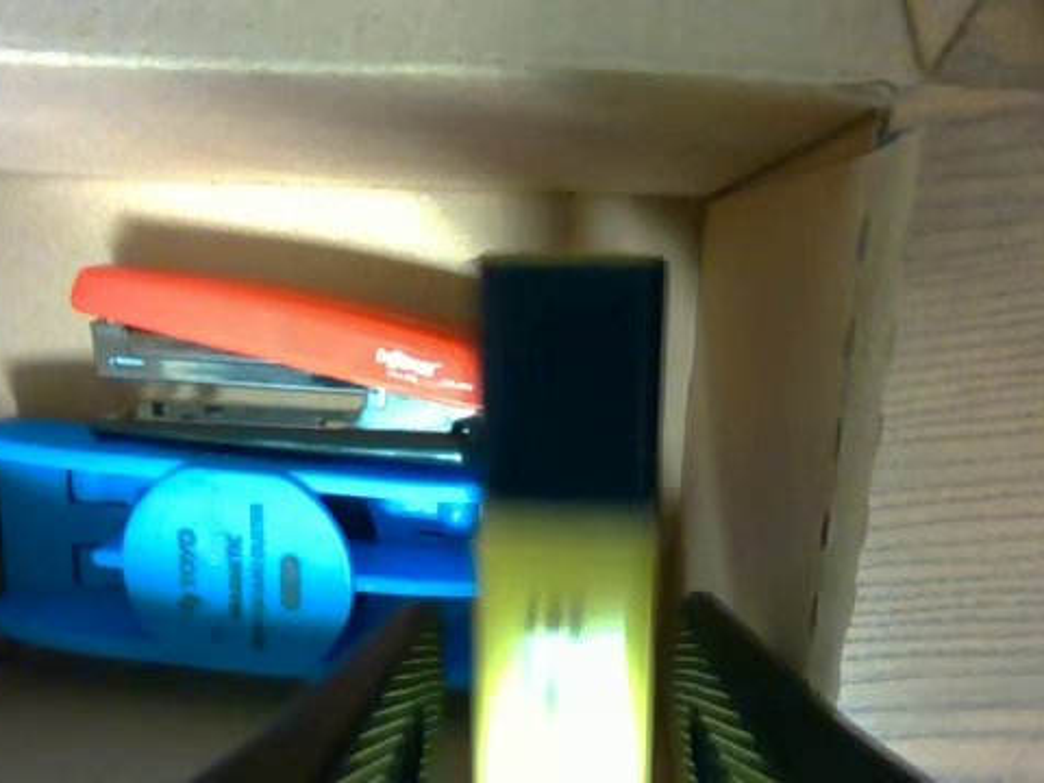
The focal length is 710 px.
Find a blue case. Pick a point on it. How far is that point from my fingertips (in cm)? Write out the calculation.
Where the fingertips would meet: at (550, 647), depth ≈ 9.5 cm
Blue case: at (199, 557), depth ≈ 15.8 cm
Forward = object depth - fingertip depth = 15.8 - 9.5 = 6.3 cm
Right of the fingertips ≈ -7.9 cm
Down from the fingertips ≈ 0.3 cm
Straight-line distance = sqrt(forward^2 + right^2 + down^2) = sqrt(6.3^2 + (-7.9)^2 + 0.3^2) = 10.1 cm
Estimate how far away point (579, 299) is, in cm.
8.0
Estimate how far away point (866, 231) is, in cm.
7.3
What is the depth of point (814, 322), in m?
0.087
